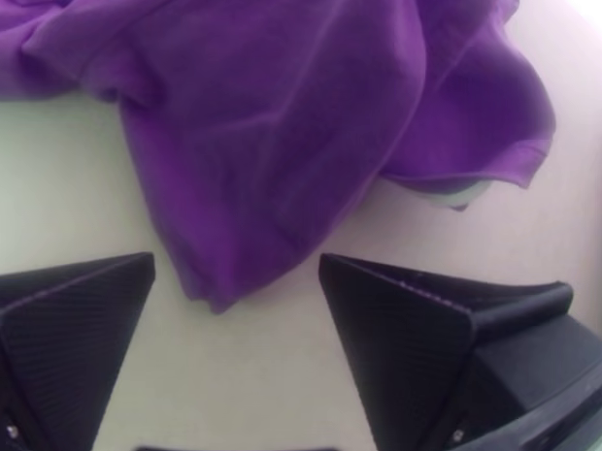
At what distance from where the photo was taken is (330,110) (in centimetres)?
9.6

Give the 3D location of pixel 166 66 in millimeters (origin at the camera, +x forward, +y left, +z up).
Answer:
(96, 44, 53)

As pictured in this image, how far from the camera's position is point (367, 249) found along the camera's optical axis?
5.69 inches

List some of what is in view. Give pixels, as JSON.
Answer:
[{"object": "t-shirt", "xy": [259, 146]}]

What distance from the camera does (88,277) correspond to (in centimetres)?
6.5

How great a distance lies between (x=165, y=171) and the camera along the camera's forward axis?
0.113m

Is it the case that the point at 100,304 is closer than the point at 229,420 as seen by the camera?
Yes

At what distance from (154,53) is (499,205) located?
17.1cm

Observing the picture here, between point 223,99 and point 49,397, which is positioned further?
point 223,99

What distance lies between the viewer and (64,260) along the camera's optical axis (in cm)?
13.1

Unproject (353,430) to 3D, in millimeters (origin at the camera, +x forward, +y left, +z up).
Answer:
(147, -32, -106)

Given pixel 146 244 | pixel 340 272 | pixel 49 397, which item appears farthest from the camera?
pixel 146 244

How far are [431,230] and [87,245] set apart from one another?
0.159 metres

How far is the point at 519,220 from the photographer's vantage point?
0.153 metres

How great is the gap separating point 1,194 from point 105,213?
0.234 feet

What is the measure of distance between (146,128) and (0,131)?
0.110 meters

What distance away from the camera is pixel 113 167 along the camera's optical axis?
0.132 metres

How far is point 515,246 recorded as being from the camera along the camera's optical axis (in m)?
0.153
